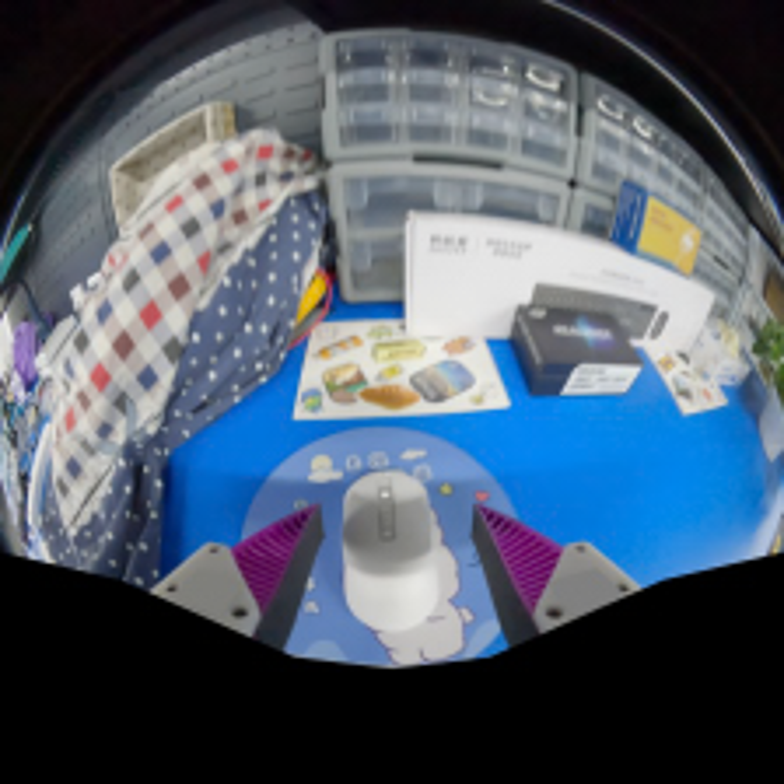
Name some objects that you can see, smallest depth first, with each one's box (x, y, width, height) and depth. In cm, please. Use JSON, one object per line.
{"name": "round blue mouse pad", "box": [242, 427, 272, 238], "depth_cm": 15.8}
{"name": "blue polka dot cloth", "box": [38, 192, 291, 396], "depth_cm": 25.9}
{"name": "small black box", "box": [511, 304, 133, 92], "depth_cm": 26.4}
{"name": "clear plastic drawer cabinet", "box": [567, 189, 49, 49], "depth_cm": 27.0}
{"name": "clear plastic drawer cabinet", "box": [326, 161, 244, 140], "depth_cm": 29.3}
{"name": "sticker sheet", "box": [294, 322, 217, 98], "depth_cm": 32.3}

